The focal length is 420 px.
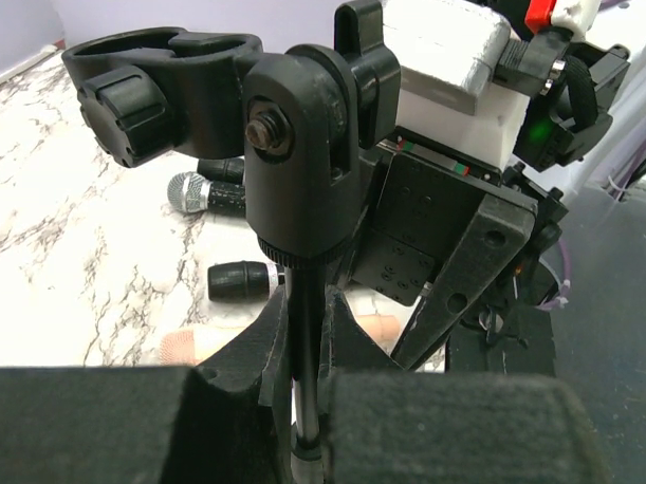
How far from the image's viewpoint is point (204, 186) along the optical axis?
1.647 feet

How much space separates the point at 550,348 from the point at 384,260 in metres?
0.363

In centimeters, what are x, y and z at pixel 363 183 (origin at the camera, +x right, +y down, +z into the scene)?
(1.7, -2.4, 17.3)

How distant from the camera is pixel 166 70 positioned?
74mm

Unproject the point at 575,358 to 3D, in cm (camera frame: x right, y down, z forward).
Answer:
(29.1, 13.4, 46.6)

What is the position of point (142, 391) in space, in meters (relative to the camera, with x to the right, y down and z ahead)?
(-0.014, 0.012, 0.033)

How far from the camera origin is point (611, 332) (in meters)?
0.499

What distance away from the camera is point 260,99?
0.068 meters

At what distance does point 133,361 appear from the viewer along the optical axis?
0.389 meters

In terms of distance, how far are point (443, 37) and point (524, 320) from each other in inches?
17.83

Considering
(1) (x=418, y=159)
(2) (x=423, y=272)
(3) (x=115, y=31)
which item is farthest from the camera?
(3) (x=115, y=31)

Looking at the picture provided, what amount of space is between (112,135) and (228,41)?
2.9cm

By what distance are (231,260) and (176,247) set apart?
6.6cm

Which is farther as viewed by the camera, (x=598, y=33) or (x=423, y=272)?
(x=598, y=33)

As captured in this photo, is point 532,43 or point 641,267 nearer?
point 532,43

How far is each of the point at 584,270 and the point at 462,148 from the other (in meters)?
0.509

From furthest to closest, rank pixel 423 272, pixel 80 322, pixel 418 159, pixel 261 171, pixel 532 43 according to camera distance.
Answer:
pixel 80 322
pixel 423 272
pixel 418 159
pixel 532 43
pixel 261 171

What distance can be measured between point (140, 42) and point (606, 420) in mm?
522

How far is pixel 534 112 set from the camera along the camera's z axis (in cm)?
23.8

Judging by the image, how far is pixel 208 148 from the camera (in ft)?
0.261

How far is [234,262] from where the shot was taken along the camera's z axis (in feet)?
1.428

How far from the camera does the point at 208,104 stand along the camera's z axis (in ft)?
0.243

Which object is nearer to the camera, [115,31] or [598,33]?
[598,33]
